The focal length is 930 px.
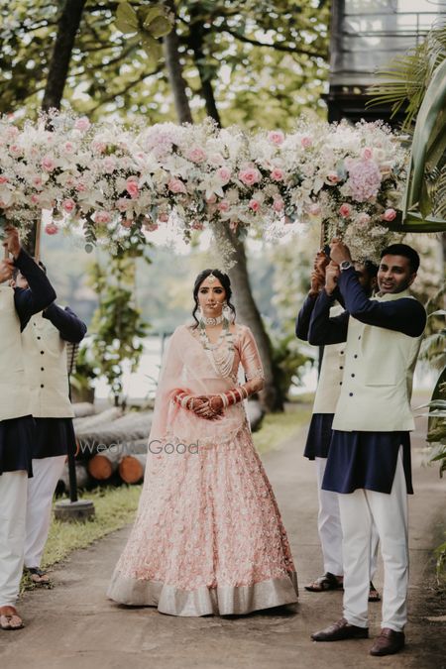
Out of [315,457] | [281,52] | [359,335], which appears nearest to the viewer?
[359,335]

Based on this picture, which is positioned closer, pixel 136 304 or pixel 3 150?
pixel 3 150

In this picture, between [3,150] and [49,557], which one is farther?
[49,557]

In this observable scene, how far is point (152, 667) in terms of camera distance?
447 centimetres

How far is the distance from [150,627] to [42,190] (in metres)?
2.50

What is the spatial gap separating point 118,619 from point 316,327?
202 centimetres

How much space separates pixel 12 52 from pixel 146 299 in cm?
4804

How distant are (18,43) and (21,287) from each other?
613 cm

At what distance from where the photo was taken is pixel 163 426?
19.1 ft

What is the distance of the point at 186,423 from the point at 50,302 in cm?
114

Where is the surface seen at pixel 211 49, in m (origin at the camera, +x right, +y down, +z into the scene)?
(-0.16, -3.92, 12.73)

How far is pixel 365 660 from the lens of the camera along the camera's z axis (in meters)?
4.61

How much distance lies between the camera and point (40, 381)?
6375mm

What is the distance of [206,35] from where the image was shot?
502 inches

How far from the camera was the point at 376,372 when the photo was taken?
196 inches

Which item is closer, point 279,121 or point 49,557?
point 49,557

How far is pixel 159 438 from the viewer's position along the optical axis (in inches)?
228

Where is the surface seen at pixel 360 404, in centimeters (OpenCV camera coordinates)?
(73, 38, 496)

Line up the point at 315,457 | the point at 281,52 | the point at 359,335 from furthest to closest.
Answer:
1. the point at 281,52
2. the point at 315,457
3. the point at 359,335

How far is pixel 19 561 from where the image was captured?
5.21 m

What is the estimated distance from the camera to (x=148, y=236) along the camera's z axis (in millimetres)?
5754

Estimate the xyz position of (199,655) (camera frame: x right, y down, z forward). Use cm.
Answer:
(-12, 161, 466)

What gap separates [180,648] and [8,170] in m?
2.73
